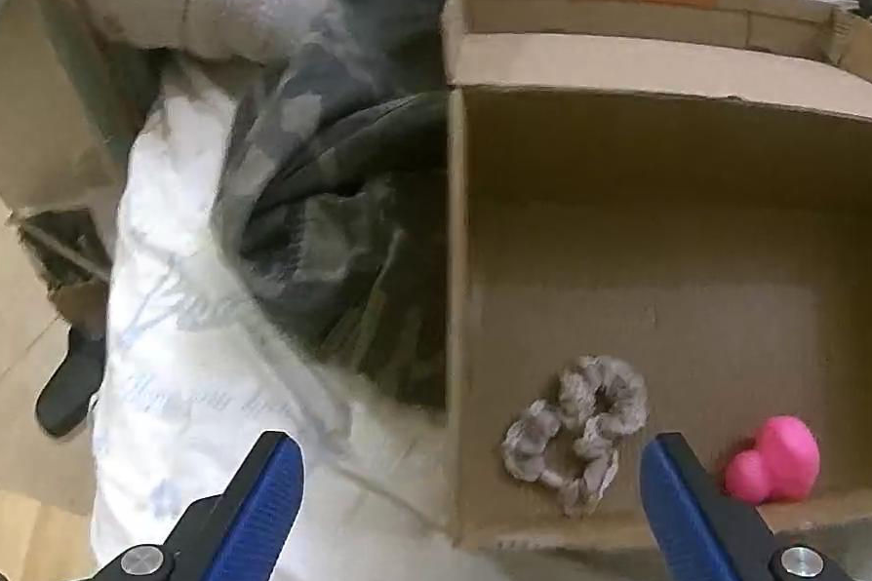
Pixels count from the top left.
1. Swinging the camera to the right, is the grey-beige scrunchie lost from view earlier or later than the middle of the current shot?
Later.
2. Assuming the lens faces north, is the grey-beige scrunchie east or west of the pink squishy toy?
West.
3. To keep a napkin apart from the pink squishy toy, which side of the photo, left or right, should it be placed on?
Left.
